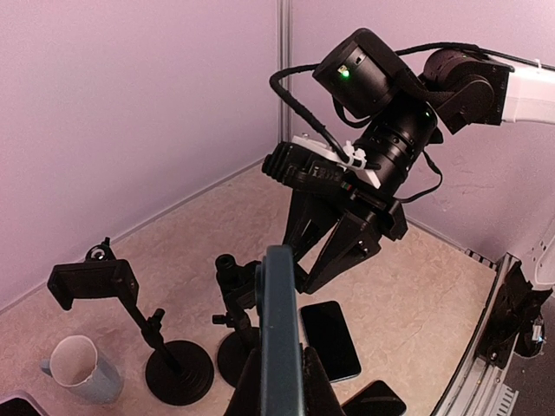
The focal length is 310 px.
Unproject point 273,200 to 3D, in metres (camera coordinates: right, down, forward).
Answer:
(-0.012, -0.020, 0.773)

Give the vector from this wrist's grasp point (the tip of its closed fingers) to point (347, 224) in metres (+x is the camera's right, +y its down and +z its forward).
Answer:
(0.051, -0.039, 0.135)

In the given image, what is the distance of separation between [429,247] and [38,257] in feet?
2.902

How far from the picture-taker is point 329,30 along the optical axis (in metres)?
0.683

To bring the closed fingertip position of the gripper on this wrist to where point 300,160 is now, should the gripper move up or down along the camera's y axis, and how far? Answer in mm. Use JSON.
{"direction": "up", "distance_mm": 80}

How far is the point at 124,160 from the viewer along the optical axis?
24.24 inches

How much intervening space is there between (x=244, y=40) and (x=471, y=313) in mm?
809

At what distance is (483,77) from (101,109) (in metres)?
0.625

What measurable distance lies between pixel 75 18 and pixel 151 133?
31.1cm

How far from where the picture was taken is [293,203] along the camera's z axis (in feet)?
0.875

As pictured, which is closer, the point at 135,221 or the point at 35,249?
the point at 35,249

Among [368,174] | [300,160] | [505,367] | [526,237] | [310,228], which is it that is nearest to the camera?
[300,160]

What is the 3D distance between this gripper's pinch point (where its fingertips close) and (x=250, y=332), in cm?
31.4

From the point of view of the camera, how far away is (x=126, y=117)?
1.886 feet

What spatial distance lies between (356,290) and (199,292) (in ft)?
0.973

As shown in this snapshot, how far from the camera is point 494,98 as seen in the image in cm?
19.6

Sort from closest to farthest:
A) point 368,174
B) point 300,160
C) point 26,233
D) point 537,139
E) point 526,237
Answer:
point 300,160
point 368,174
point 537,139
point 26,233
point 526,237

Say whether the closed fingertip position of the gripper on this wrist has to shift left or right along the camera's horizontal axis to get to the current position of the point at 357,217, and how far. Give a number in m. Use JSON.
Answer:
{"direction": "right", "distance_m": 0.059}

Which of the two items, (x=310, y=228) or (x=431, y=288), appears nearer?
(x=310, y=228)

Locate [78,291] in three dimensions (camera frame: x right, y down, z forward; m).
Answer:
(-0.169, 0.070, 0.215)

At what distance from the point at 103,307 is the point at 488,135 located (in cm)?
86.2

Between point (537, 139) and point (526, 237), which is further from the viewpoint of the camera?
point (526, 237)

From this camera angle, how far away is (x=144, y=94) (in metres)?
0.582

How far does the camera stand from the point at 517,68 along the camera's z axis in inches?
7.34

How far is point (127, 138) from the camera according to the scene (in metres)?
0.601

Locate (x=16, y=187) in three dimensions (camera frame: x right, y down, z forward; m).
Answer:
(-0.512, -0.041, 0.446)

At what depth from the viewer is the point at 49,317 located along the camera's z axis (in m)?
0.478
